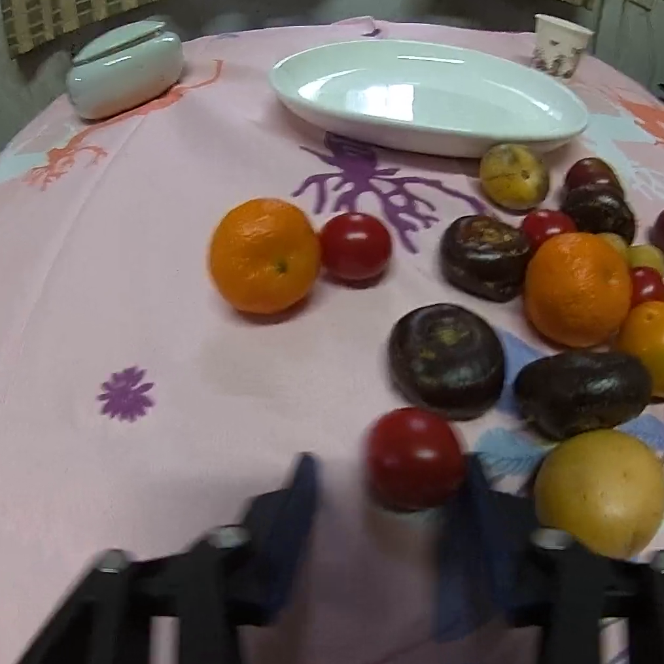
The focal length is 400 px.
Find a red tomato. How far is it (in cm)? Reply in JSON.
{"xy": [416, 458], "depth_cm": 10.8}
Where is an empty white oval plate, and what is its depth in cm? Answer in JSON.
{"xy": [428, 98], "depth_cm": 28.7}
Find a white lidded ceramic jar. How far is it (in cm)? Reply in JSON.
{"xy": [125, 70], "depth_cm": 25.2}
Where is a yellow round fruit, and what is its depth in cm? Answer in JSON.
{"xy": [601, 494], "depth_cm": 9.8}
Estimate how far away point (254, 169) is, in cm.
21.1
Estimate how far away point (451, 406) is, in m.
0.132
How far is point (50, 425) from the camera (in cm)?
12.0
